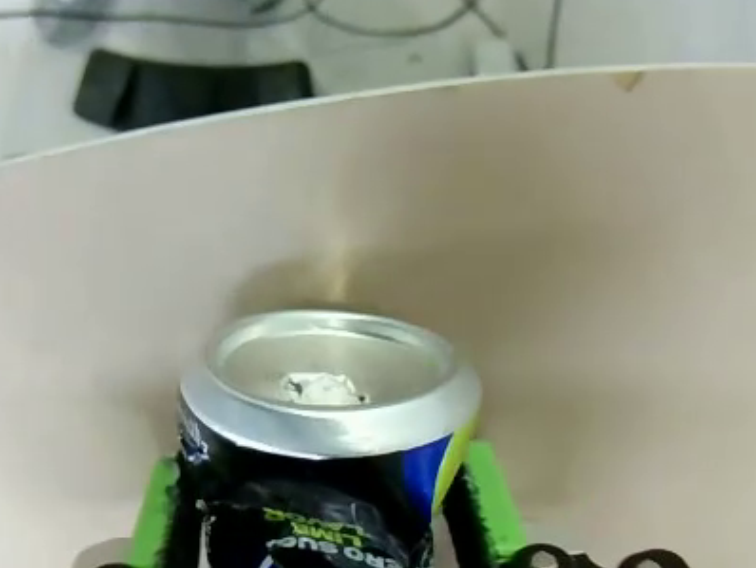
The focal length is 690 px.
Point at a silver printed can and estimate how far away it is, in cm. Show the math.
Pixel: (291, 394)
Opposite edges: (180, 386), (468, 436)
Apparent size = √((468 − 180)² + (436 − 386)²) = 292 px
Physical size ≈ 4.8 cm
Distance from the camera = focal length × physical size ÷ apparent size = 690 × 4.8 ÷ 292 = 11.3 cm
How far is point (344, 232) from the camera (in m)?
0.12
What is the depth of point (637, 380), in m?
0.13
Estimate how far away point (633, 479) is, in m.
0.14
